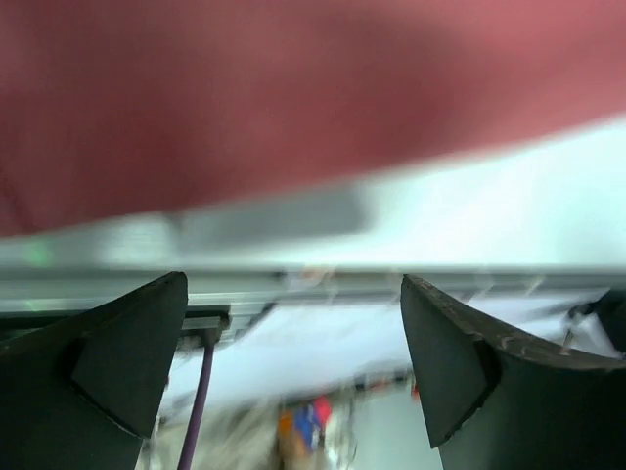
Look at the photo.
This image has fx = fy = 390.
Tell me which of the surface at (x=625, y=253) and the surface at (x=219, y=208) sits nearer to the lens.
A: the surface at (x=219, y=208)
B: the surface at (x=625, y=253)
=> A
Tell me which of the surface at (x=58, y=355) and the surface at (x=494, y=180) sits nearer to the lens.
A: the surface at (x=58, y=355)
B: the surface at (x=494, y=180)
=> A
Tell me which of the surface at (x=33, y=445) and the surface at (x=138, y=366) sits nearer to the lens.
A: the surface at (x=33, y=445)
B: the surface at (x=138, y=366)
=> A
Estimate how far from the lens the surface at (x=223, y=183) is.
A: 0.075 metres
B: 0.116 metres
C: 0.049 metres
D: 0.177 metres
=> B
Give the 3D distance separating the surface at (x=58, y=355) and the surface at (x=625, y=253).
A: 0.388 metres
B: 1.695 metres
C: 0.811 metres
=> A
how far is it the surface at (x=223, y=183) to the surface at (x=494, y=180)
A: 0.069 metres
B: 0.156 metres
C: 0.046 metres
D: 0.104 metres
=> D
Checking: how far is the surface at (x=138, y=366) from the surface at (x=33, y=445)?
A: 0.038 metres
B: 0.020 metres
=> A
